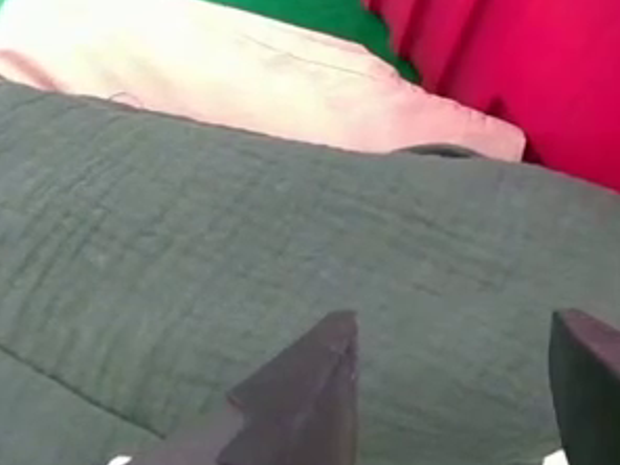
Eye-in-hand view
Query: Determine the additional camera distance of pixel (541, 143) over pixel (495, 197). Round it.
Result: 7 centimetres.
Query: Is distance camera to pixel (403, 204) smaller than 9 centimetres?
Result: No.
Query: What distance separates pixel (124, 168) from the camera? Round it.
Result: 21 centimetres.
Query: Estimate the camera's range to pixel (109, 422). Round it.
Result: 18 centimetres.
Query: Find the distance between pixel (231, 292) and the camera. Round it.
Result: 19 centimetres.
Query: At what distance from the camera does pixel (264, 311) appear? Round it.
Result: 19 centimetres.
